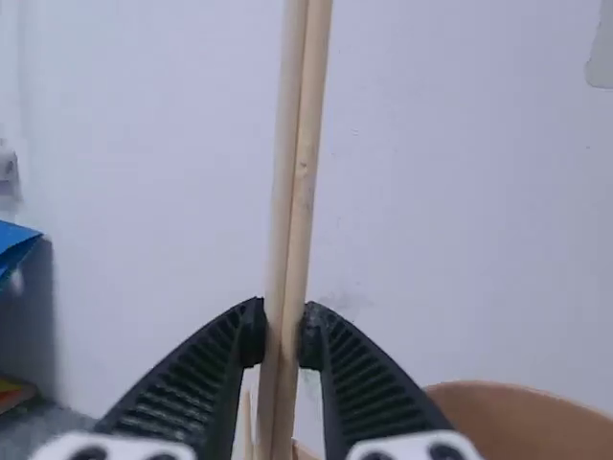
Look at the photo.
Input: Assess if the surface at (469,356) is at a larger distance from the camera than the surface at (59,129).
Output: no
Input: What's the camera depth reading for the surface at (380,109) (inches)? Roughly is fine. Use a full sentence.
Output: The camera is separated from the surface at (380,109) by 12 inches.
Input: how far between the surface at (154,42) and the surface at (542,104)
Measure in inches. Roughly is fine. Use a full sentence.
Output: In the real scene, the surface at (154,42) and the surface at (542,104) are separated by 12 inches, point to point.
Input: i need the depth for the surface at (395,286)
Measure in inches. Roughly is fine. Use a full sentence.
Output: In this image, the depth of the surface at (395,286) is roughly 13 inches.
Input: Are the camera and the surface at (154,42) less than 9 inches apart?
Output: no
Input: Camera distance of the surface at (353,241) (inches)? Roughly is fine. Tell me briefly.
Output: The scene depth at the surface at (353,241) is 13 inches.
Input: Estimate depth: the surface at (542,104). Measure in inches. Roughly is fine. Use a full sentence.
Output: The surface at (542,104) has a depth from the camera of 11 inches.
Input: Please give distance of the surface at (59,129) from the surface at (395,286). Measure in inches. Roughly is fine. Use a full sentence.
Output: The direct distance between the surface at (59,129) and the surface at (395,286) works out to 13 inches.
